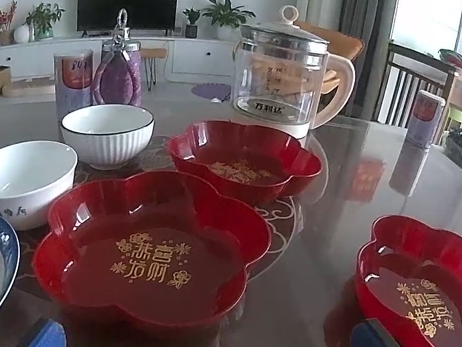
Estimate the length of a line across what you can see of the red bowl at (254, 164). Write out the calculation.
Physical size ≈ 17.1 cm
Edges: (176, 136), (309, 183)
Size in the image = √((309 − 176)² + (183 − 136)²) = 141 px
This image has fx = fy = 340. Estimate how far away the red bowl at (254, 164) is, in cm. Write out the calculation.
Distance = focal length × physical size / size in the image = 340 × 17.1 / 141 = 41.2 cm
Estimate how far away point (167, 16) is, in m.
2.525
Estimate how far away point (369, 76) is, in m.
2.260
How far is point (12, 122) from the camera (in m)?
0.523
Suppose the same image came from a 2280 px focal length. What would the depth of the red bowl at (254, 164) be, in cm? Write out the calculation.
Distance = focal length × physical size / size in the image = 2280 × 17.1 / 141 = 276.5 cm
